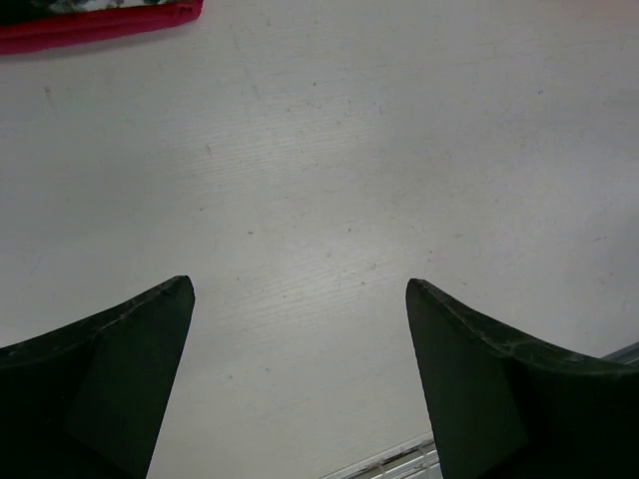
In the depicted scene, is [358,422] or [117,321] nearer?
[117,321]

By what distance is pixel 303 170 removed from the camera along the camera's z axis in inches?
14.18

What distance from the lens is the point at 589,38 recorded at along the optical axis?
43.8 cm

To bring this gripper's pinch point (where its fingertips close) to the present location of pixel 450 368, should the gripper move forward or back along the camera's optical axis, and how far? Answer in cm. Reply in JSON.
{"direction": "back", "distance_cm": 4.8}

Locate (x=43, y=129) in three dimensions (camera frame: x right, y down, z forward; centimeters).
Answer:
(-20.6, -8.8, 29.8)

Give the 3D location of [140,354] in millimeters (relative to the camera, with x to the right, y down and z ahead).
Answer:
(-47, 31, 108)

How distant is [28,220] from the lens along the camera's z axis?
0.990 feet

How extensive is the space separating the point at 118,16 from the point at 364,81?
0.209 m

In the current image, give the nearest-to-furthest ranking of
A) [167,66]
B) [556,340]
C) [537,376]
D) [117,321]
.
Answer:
[537,376] → [117,321] → [167,66] → [556,340]

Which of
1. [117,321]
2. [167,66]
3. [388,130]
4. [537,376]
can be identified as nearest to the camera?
[537,376]

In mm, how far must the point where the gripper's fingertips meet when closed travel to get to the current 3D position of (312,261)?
224

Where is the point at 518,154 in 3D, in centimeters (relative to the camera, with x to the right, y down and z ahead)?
(22.7, -9.8, 42.8)

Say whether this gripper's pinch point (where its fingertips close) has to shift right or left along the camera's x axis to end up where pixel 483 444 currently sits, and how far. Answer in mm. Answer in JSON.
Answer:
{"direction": "right", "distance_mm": 42}

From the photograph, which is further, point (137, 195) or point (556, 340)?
point (556, 340)

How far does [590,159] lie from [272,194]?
384 millimetres

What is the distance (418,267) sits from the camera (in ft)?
1.337

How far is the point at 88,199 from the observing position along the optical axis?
0.312 meters

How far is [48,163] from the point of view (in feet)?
0.988

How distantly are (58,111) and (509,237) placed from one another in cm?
45.0

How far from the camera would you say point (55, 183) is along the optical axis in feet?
0.998

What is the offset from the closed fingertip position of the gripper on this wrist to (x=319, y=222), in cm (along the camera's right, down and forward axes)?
(1.2, -3.7, 22.1)

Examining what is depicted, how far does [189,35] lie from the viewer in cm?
31.9

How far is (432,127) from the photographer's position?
1.290 feet

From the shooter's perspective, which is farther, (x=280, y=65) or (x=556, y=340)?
(x=556, y=340)

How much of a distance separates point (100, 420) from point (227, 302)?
26.8 centimetres

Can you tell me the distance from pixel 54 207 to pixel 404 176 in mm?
310

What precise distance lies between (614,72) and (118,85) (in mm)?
534
